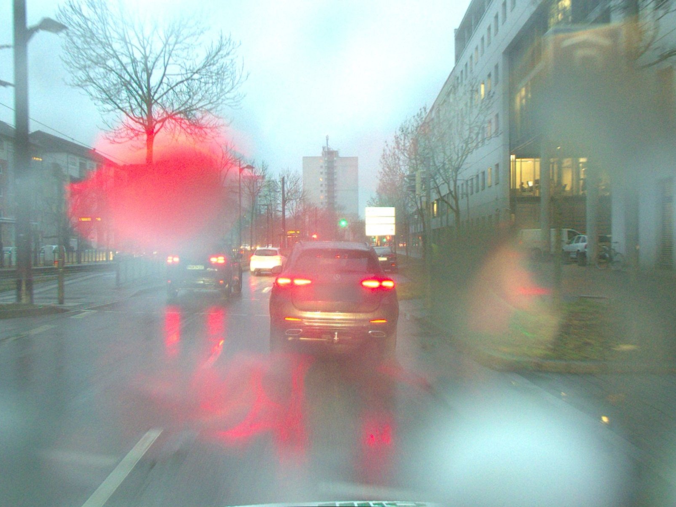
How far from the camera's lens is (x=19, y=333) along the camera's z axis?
38.9 feet

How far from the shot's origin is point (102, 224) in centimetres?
4776

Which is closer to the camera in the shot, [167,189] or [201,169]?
[201,169]

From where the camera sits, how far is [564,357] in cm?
904

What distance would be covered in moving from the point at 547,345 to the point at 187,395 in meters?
5.16

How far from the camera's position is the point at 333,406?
880cm

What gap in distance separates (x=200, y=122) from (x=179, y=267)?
25.7 ft

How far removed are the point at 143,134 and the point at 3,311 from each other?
1122 centimetres

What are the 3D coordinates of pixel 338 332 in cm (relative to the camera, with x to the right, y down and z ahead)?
(1, 98, 893)

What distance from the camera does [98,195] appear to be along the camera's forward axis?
5176 cm

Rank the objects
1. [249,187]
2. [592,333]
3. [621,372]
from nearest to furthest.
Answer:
[621,372] < [592,333] < [249,187]

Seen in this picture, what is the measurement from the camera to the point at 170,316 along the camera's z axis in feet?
61.3

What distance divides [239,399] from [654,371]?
5130mm

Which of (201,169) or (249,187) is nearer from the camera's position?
(201,169)

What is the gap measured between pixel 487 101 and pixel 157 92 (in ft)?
41.5

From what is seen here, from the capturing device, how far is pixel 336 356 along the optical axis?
29.1 ft

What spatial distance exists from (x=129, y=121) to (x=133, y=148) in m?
0.95

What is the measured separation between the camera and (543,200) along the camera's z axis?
4093cm

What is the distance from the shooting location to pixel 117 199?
5255 centimetres

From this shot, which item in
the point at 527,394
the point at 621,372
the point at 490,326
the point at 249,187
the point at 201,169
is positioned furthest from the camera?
the point at 249,187

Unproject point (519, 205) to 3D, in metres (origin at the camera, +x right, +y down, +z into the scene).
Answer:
(13.00, -3.23, 48.75)

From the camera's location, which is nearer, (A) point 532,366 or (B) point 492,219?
(A) point 532,366

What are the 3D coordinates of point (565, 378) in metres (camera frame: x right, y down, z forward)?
(2.82, 1.48, 8.47)
